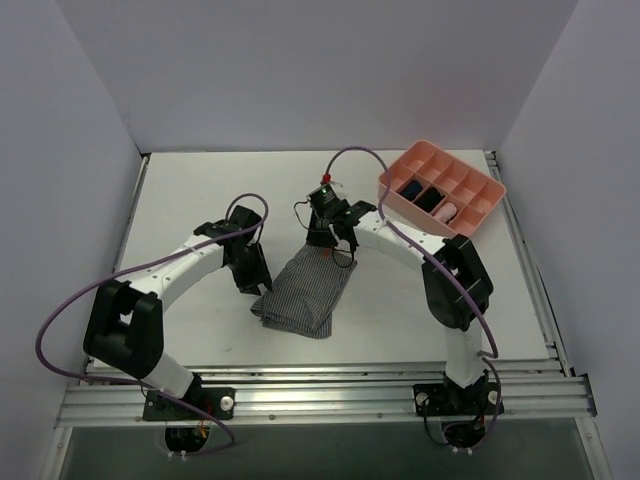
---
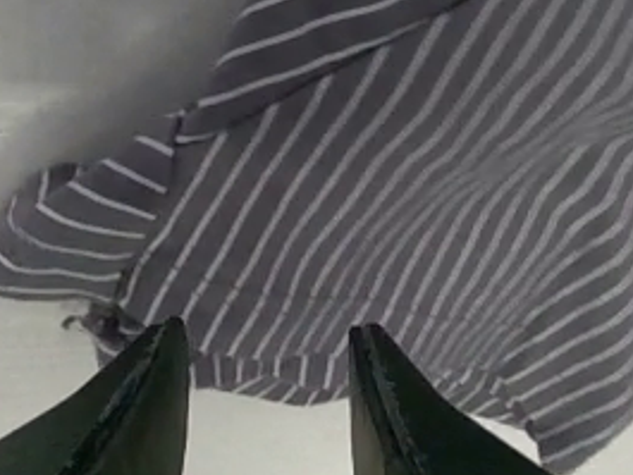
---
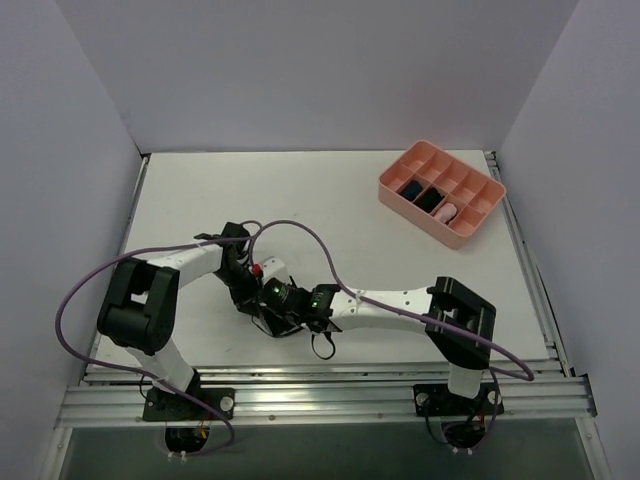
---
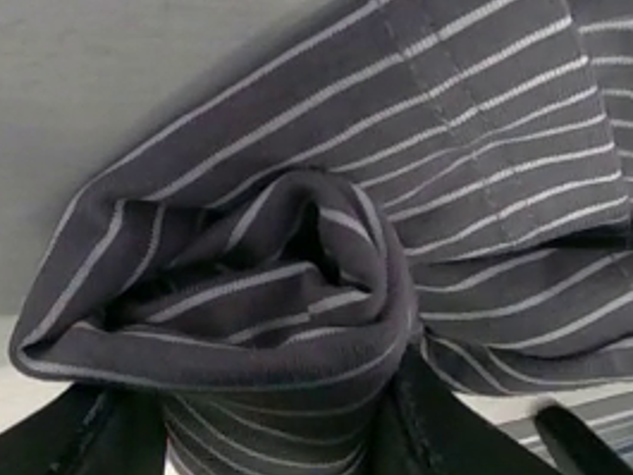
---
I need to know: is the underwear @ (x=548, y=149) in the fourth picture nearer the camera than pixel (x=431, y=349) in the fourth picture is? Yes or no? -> Yes
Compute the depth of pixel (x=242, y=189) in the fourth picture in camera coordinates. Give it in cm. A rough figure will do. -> 12
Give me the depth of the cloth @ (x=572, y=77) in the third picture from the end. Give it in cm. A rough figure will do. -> 19
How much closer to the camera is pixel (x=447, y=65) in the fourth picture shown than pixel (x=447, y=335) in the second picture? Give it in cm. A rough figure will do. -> 14
